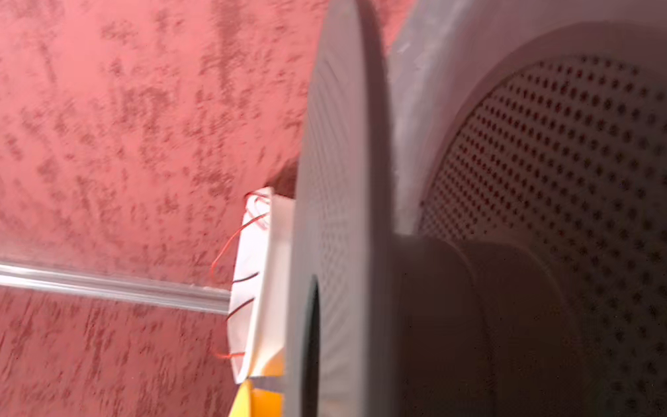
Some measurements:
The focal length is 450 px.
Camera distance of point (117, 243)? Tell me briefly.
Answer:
About 0.736 m.
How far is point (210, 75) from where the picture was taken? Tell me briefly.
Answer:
Around 0.410 m.
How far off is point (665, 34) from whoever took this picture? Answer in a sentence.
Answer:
It's roughly 0.130 m from the lens.
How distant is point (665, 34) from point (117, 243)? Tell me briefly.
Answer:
approx 0.766 m
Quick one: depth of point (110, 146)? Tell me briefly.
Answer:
Maybe 0.504 m.
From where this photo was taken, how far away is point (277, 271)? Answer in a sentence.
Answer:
The camera is 0.360 m from point (277, 271).
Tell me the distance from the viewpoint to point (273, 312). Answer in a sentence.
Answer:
Point (273, 312) sits about 0.360 m away.
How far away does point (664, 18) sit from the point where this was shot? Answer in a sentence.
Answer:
It's roughly 0.131 m from the lens.
